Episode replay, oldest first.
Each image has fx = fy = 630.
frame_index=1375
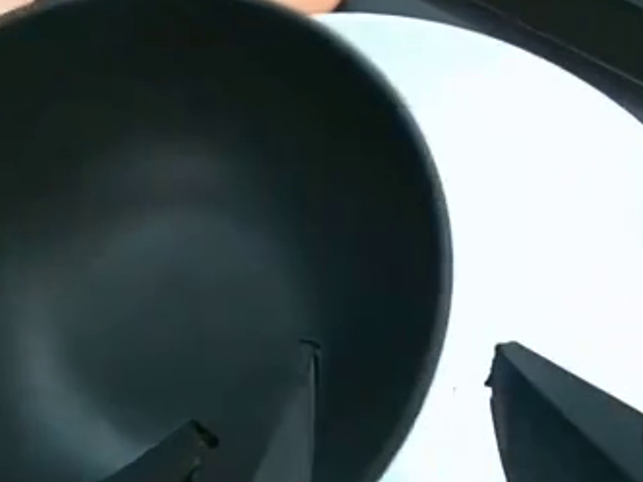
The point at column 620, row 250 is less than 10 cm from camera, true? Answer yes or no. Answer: No.
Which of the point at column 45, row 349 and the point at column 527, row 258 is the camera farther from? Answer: point at column 527, row 258
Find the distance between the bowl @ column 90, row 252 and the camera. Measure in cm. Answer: 18.8
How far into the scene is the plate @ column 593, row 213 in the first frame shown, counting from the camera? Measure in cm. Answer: 20.9
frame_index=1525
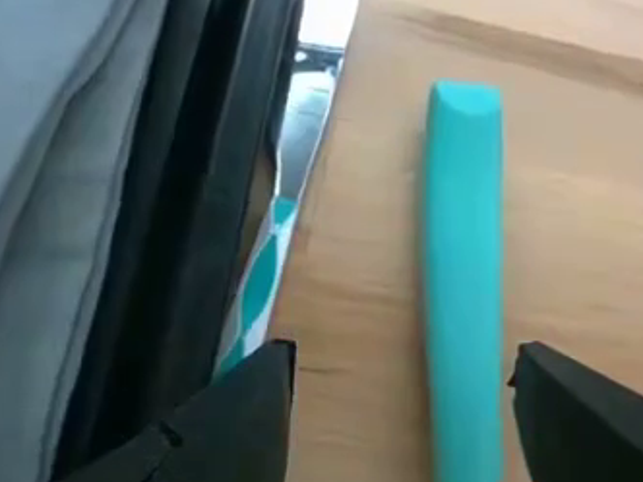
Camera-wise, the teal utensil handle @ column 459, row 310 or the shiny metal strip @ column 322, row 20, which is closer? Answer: teal utensil handle
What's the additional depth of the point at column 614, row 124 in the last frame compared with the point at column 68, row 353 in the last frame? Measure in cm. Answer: 4.5
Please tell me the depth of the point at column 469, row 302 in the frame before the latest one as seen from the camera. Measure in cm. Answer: 20.7
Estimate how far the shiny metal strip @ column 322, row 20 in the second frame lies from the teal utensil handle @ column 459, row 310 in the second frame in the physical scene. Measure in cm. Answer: 9.0
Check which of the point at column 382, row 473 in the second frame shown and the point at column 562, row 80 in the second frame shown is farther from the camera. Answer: point at column 562, row 80 in the second frame shown
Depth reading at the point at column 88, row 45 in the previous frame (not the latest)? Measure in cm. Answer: 16.2
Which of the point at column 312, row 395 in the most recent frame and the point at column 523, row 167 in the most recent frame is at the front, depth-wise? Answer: point at column 312, row 395 in the most recent frame
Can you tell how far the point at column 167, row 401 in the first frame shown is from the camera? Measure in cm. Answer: 17.8
